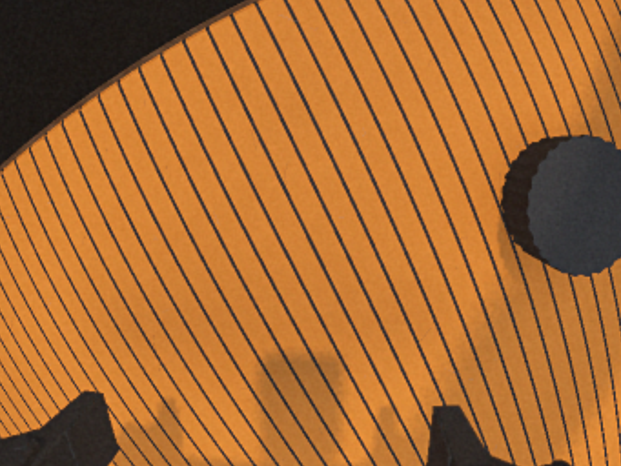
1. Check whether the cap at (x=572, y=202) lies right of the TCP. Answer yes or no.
yes
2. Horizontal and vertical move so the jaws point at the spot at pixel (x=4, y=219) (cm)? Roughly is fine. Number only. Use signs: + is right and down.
(-14, -5)
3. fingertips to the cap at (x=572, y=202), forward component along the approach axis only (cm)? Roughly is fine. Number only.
5
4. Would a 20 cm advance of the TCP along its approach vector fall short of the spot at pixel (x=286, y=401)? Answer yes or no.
no
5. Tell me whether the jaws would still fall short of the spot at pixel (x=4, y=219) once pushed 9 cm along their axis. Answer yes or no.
no
